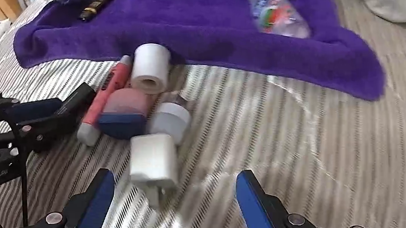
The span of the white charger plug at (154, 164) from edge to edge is 1.1 inches.
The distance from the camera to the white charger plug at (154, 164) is 5.0 inches.
